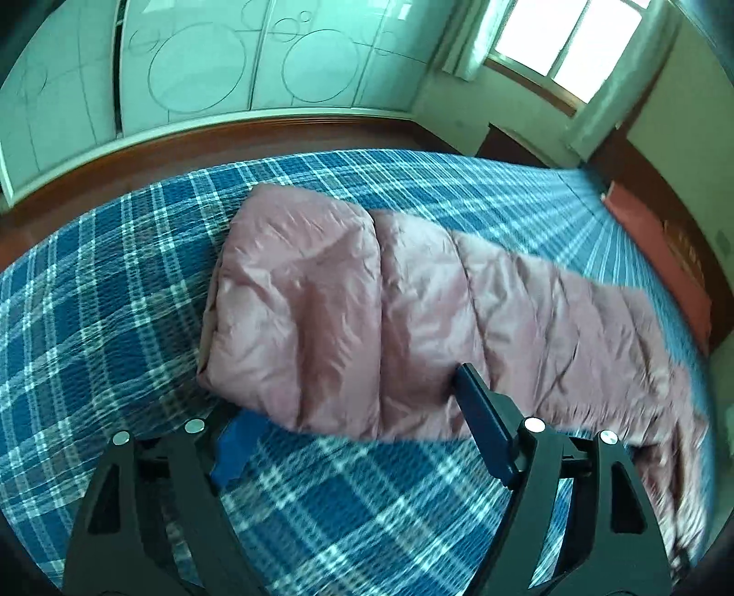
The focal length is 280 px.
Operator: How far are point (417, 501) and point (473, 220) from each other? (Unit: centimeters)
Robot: 21.7 centimeters.
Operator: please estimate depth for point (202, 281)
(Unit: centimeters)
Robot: 12.2 centimeters.
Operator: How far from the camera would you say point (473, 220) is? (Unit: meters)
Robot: 0.230 meters.
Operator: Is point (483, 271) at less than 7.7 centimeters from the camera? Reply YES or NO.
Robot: NO.
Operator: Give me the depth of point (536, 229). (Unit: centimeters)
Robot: 27.8 centimeters.
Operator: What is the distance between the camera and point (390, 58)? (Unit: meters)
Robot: 1.349 meters.
